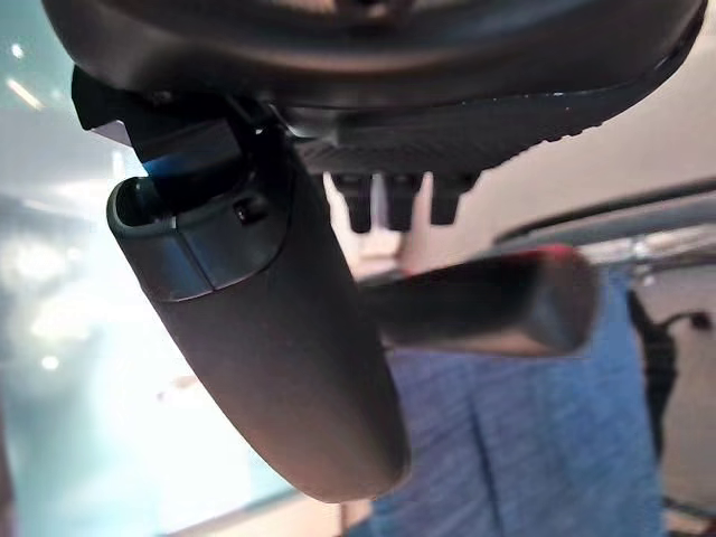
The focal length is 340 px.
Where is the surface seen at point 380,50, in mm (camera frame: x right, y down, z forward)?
(3, -32, 46)

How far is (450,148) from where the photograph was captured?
0.239 ft

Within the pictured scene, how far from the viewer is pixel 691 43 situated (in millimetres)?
51

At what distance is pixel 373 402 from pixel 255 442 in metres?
0.03

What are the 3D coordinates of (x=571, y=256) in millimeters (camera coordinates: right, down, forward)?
(65, -7, 101)

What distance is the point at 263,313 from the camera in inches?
2.48

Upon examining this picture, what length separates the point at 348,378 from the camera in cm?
7.2

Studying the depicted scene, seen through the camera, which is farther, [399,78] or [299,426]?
[299,426]

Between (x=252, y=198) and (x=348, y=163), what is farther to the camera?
(x=348, y=163)

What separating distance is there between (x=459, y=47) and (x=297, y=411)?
0.07 meters

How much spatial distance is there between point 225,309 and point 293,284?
1.3 centimetres

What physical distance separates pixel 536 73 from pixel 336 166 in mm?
50

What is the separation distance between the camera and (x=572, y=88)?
5.4 cm

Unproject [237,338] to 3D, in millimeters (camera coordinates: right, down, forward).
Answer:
(-23, 11, 64)

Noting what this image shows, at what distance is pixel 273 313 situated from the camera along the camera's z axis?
6.3cm

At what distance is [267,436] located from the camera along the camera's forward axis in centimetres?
7.4

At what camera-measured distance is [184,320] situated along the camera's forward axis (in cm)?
6.2

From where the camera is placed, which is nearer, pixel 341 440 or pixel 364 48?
pixel 364 48

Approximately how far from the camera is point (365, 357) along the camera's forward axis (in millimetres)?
74
